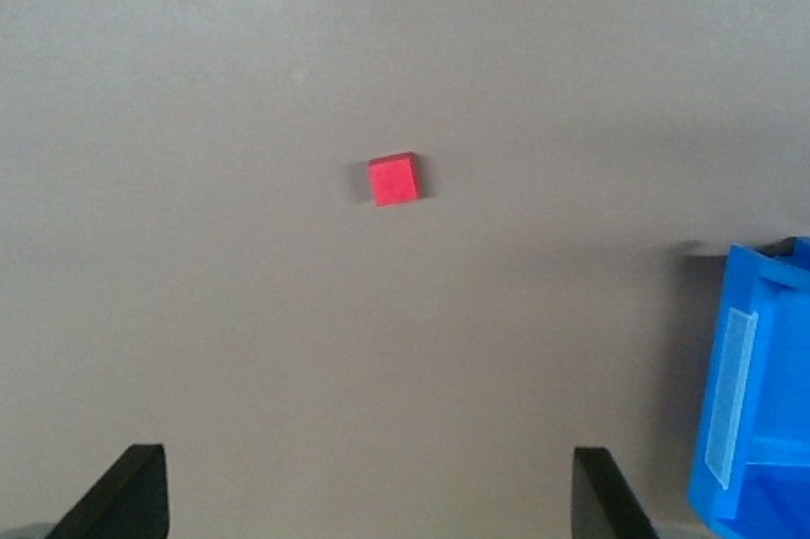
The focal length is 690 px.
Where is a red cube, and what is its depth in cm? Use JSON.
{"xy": [394, 178], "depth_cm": 55.7}
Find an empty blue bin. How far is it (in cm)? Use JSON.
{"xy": [725, 404], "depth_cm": 55.8}
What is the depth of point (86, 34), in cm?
55.4
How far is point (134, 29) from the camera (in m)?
0.55
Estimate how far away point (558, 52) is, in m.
0.54
